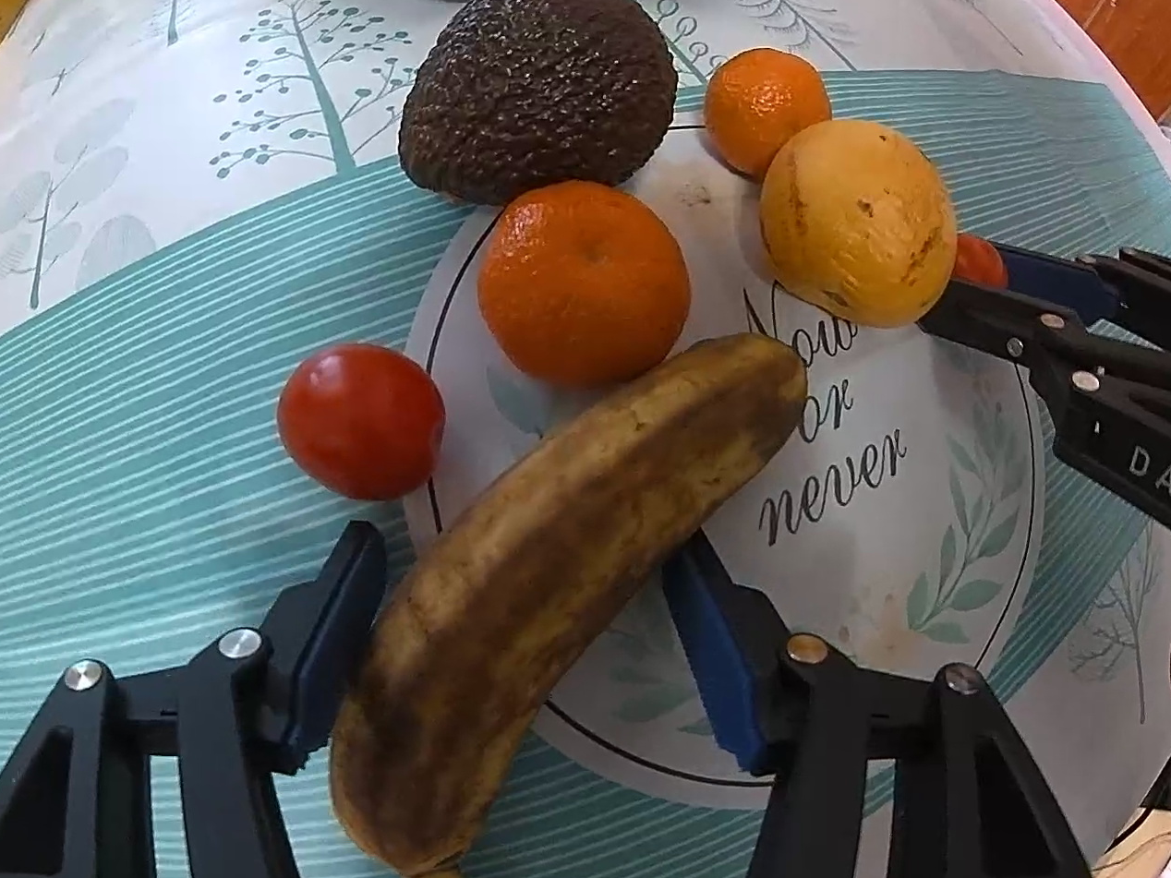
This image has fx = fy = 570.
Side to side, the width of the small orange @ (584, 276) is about 0.043 meters.
